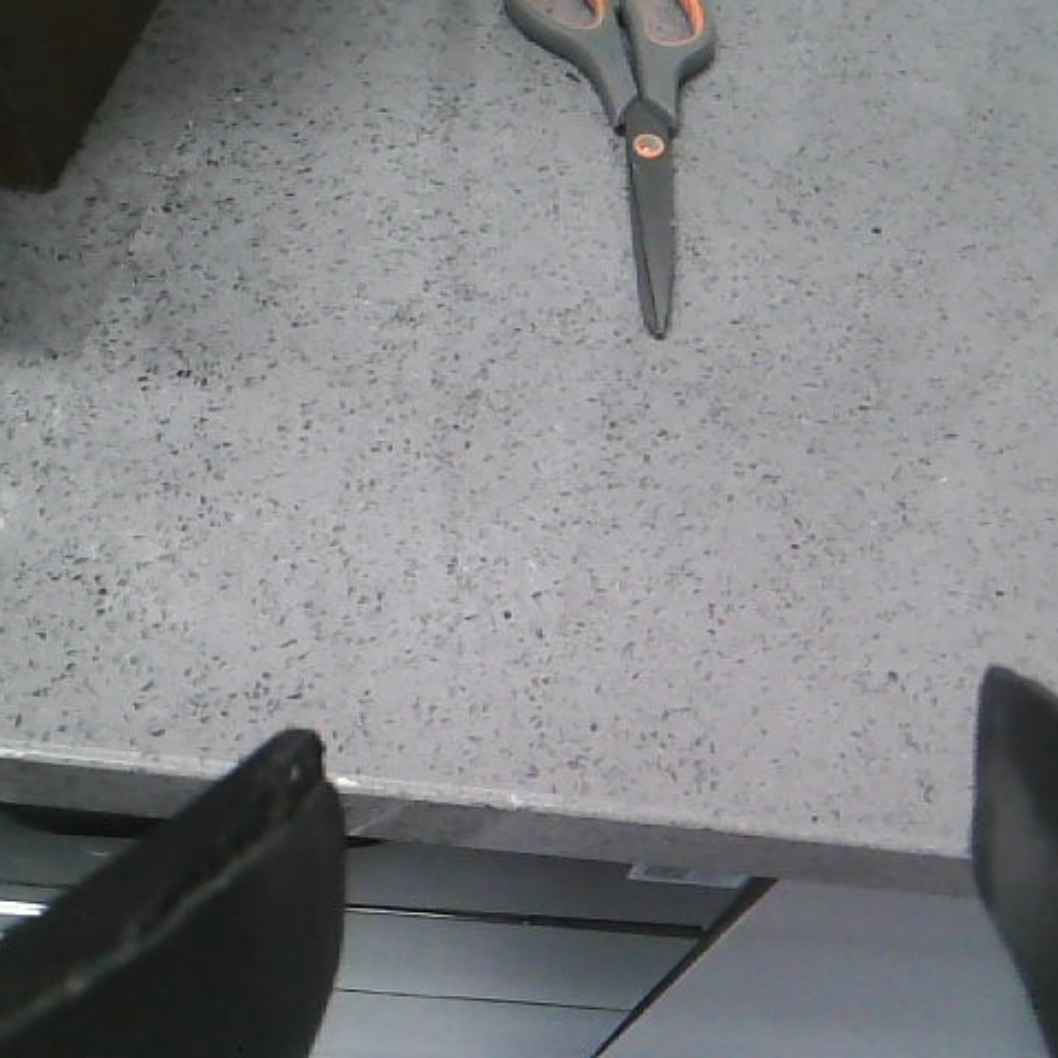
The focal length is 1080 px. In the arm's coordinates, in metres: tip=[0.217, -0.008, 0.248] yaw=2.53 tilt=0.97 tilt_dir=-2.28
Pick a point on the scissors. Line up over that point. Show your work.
Scissors: pixel (638, 93)
Where the gripper would land: (583, 1030)
Offset right in the image: about 0.013 m
Offset up in the image: about 0.305 m
Image right, in the arm's axes = (cos(yaw), sin(yaw)) = (cos(2.53), sin(2.53)) = (-0.819, 0.574)
Image up, in the arm's axes = (-sin(yaw), cos(yaw)) = (-0.574, -0.819)
Move = offset right * image right + offset up * image up = 0.013 * (-0.819, 0.574) + 0.305 * (-0.574, -0.819) = (-0.186, -0.242) m
Goal = tip + move = (0.217, -0.008) + (-0.186, -0.242) = (0.031, -0.250) m
Distance to move = sqrt((-0.186)^2 + (-0.242)^2) = 0.305 m
Lined up already (within 0.02 m)? 0.305 >= 0.02, so no
